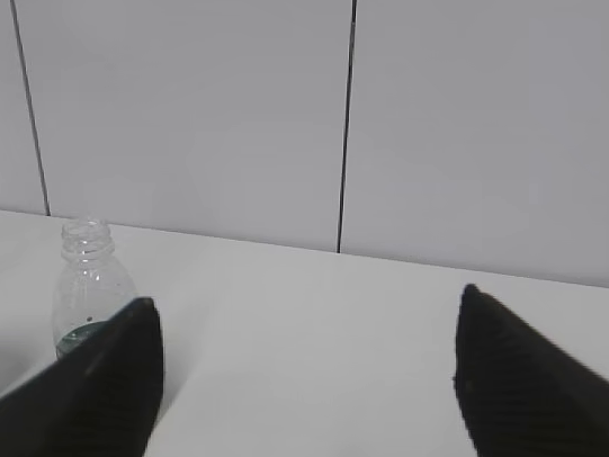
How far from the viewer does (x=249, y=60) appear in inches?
24.22

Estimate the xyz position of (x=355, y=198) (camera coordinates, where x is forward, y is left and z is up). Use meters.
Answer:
(0.669, -0.062, 0.036)

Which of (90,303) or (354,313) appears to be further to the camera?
(354,313)

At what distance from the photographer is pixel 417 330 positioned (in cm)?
56.2

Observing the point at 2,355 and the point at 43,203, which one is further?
the point at 43,203

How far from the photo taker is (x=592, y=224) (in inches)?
24.32

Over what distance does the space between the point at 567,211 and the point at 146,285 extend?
1.574ft

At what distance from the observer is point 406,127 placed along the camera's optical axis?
61.2 cm

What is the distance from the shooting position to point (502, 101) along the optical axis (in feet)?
1.890

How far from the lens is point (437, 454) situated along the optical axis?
0.425 metres

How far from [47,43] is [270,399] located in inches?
19.48

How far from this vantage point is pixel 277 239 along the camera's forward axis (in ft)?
2.370

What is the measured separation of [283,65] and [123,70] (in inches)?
7.73

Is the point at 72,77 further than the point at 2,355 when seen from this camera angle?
Yes

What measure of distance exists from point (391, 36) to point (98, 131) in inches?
15.08

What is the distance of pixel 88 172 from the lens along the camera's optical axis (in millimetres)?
739

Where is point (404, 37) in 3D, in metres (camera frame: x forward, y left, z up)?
(0.567, -0.104, 0.198)

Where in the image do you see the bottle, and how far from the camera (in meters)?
[86,286], 0.372 meters
